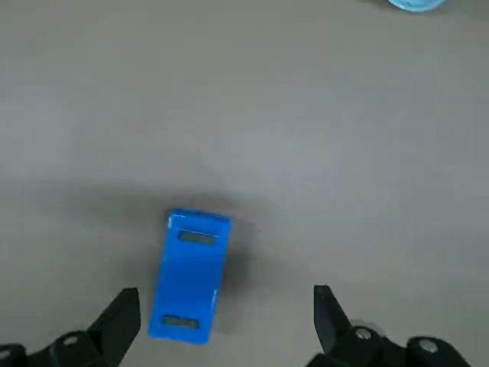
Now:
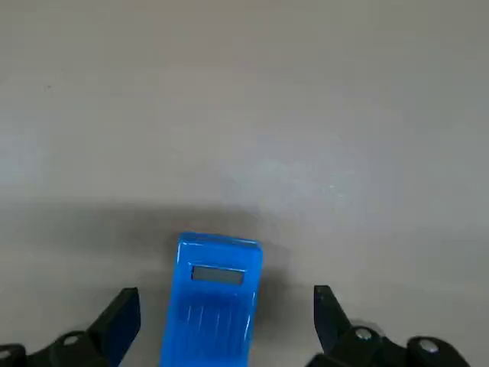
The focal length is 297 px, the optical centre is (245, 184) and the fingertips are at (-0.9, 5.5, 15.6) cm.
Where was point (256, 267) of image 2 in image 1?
[225, 235]
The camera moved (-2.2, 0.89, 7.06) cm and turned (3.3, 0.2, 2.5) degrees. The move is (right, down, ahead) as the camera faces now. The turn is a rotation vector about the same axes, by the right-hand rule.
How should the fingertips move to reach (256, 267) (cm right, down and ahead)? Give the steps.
Match in image 1: (225, 235)
Lens distortion: small
With the camera's turn undone = (225, 235) rotated by (-3.3, -0.2, -2.5) degrees = (226, 254)
Shift in x = 226 - 256 = -30 px
Pixels from centre = 226 - 245 = -19 px
Depth = (focal length * move right - pixels from centre * move ahead) / shift = (297 * (-2.2) - (-19) * 7.06) / (-30) = (-653.4 - (-134.14)) / (-30) = -519.26 / (-30) = 17.3 cm
Right of the camera = (x - centre x) * depth / focal length = (256 - 245) * 17.3 / 297 = 0.6 cm
Down from the camera = (y - centre y) * depth / focal length = (267 - 184) * 17.3 / 297 = 4.8 cm
Offset = (right, down, depth) - fingertips = (0.6, 4.8, 17.3) - (-0.9, 5.5, 15.6) = (1.5, -0.7, 1.7) cm
Would closing now pinch that exact spot? no
